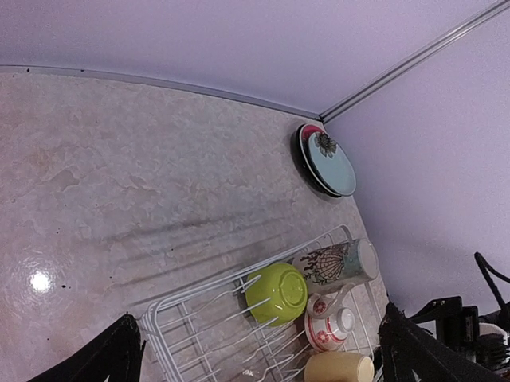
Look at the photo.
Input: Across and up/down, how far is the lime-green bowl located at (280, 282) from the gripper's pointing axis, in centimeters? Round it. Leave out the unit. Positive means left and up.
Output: -4, -22
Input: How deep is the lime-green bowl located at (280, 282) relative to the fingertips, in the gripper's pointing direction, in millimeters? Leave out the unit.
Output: 243
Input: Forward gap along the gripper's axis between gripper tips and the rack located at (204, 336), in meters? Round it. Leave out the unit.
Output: 0.17
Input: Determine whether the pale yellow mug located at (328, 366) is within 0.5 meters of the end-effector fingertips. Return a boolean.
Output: true
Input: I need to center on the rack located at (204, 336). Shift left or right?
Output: left
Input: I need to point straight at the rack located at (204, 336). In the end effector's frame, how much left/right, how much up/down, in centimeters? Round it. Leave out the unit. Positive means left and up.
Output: 7, -26
